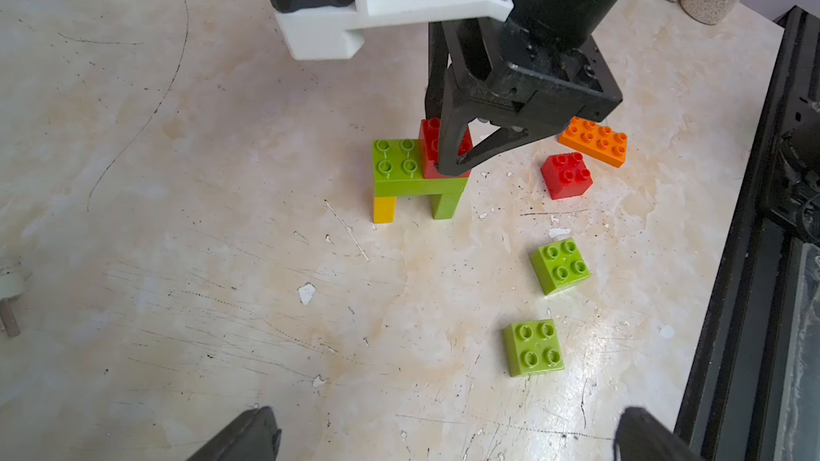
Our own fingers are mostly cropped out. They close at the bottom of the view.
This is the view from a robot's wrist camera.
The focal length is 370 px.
| fingers to the yellow leg near x=386, y=202 forward along the tool axis | 180 mm |
| the green leg near x=444, y=202 distance (gripper tips) | 191 mm |
| end effector to the small green brick near x=532, y=344 axial | 124 mm |
| the yellow leg near x=386, y=202 side relative to gripper (left/right) | Left |
| the small green brick near x=532, y=344 left-right offset from the jaws | Right by 63 mm |
